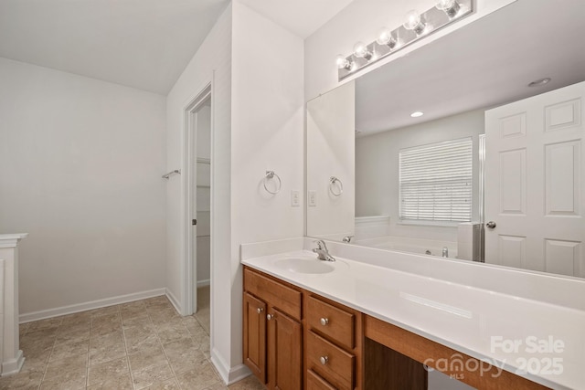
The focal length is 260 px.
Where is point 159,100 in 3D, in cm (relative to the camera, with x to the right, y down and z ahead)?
(-169, -119, 330)

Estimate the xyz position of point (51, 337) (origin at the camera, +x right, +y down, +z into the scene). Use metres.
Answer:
(-2.09, 1.24, 2.26)

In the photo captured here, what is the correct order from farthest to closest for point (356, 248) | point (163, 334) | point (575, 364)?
point (163, 334) > point (356, 248) > point (575, 364)

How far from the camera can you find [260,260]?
1.70 metres

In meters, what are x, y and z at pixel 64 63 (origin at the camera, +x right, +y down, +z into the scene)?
(-2.24, -1.29, 2.56)

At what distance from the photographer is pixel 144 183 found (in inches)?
126

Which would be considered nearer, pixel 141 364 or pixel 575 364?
pixel 575 364

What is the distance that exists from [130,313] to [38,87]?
2483mm

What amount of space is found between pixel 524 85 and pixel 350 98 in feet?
3.01

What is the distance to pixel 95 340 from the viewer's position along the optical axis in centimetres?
221

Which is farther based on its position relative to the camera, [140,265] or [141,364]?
[140,265]

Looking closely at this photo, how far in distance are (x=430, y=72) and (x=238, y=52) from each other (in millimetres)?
1194

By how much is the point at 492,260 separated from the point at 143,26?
9.01 ft

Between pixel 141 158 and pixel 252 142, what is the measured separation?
2.08 m

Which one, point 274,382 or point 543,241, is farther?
point 274,382

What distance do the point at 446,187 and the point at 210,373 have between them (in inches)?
75.1

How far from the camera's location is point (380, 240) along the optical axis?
1563 mm

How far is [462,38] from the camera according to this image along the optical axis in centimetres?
123

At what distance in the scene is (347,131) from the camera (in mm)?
1791

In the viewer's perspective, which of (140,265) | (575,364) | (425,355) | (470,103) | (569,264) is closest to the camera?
(575,364)

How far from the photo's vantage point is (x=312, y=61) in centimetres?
204

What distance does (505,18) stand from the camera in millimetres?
1103

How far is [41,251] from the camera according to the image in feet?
8.61
